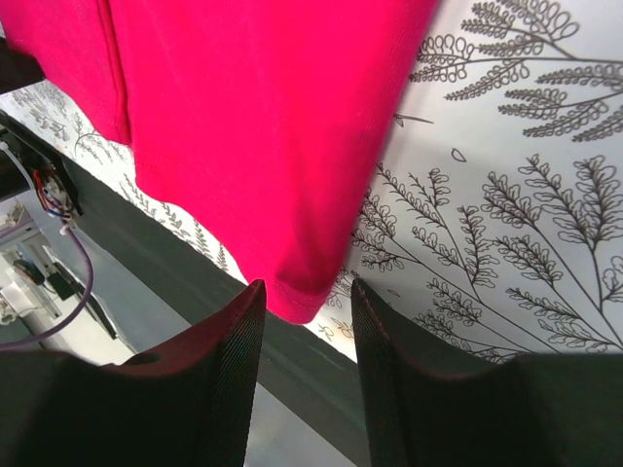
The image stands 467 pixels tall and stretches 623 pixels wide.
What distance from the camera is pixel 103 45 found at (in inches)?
6.51

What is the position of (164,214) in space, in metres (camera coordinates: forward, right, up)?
(0.244, -0.095, 0.015)

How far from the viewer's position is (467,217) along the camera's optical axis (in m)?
0.102

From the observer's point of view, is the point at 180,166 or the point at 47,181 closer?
the point at 180,166

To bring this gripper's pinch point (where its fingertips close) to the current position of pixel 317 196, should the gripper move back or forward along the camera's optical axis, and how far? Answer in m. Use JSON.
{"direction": "back", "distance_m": 0.026}

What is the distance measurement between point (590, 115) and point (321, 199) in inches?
2.87

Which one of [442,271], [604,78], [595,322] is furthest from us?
[442,271]

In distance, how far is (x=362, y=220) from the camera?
0.129m

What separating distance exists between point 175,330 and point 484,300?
358mm

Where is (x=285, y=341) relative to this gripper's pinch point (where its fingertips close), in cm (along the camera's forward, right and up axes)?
(7.8, -1.4, -4.3)

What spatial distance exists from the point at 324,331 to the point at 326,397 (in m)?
0.068

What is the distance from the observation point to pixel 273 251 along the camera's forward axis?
0.157 metres

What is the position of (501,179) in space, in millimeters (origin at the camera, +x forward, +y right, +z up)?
(90, 45, 14)

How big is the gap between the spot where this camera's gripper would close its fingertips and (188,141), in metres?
0.078

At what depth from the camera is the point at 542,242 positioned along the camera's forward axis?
9.2 centimetres

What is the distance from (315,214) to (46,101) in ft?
0.864

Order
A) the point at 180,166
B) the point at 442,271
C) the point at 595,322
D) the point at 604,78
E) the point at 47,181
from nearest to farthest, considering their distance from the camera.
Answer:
the point at 604,78
the point at 595,322
the point at 442,271
the point at 180,166
the point at 47,181

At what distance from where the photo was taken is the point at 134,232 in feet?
1.006

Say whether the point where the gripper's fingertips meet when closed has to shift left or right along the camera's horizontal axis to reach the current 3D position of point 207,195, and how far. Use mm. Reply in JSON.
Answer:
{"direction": "left", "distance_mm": 45}

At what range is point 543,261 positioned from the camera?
0.094m

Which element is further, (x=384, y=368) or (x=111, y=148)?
(x=111, y=148)

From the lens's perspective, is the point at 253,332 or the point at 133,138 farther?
the point at 133,138

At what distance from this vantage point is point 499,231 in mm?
97

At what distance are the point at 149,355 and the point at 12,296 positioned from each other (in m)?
1.459

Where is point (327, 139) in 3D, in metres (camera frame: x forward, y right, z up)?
(0.109, 0.004, 0.028)

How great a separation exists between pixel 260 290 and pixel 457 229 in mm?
66

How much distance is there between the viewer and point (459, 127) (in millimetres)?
90
